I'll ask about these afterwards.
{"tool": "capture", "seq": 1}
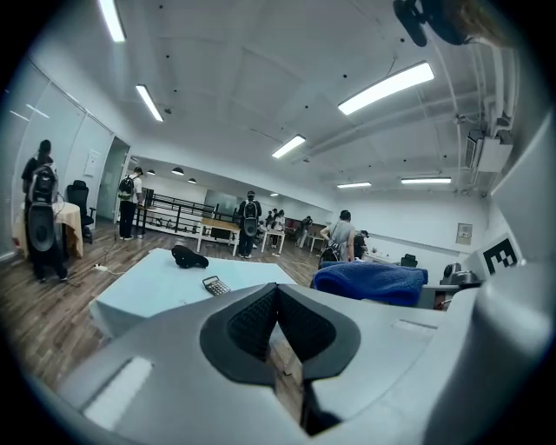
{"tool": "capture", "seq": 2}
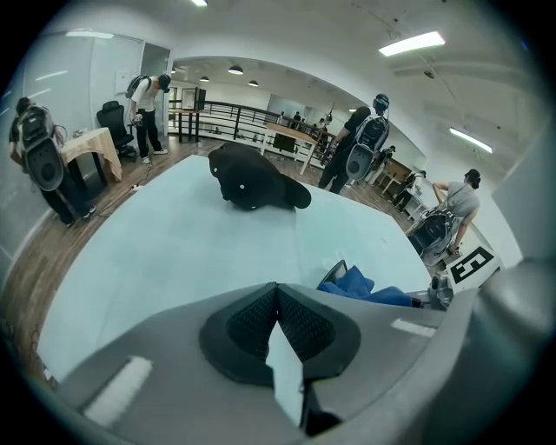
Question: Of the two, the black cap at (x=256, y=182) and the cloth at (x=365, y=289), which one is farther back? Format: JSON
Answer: {"result": "black cap"}

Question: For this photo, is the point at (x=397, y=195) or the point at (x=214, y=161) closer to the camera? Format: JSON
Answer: {"result": "point at (x=214, y=161)"}

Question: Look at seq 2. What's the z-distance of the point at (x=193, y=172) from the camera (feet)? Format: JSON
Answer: {"result_ft": 1.3}

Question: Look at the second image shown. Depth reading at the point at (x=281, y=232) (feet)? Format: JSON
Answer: {"result_ft": 1.1}

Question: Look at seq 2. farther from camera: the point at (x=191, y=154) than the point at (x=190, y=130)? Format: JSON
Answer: {"result": false}

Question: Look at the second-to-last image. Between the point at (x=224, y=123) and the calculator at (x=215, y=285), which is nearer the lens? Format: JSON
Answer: {"result": "calculator at (x=215, y=285)"}

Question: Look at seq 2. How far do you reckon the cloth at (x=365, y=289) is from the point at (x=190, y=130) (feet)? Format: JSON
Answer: {"result_ft": 13.0}

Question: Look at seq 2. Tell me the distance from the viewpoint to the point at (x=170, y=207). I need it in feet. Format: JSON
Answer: {"result_ft": 0.9}

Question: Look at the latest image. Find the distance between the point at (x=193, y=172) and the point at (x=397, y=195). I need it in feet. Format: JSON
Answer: {"result_ft": 20.0}

